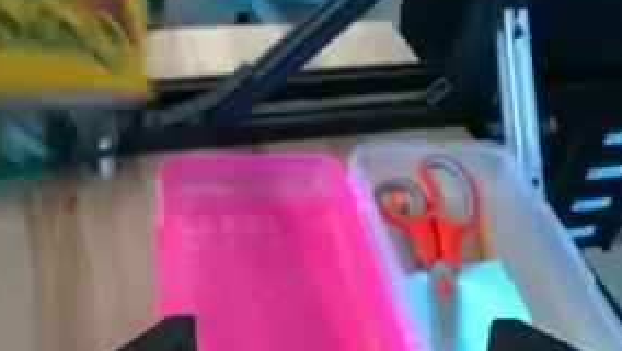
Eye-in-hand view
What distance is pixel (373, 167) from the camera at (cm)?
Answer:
53.8 cm
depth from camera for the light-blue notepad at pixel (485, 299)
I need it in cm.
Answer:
44.4 cm
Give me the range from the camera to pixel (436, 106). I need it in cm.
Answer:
63.7 cm
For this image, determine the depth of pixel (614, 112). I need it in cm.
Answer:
69.4 cm
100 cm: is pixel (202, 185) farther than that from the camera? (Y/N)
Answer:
N
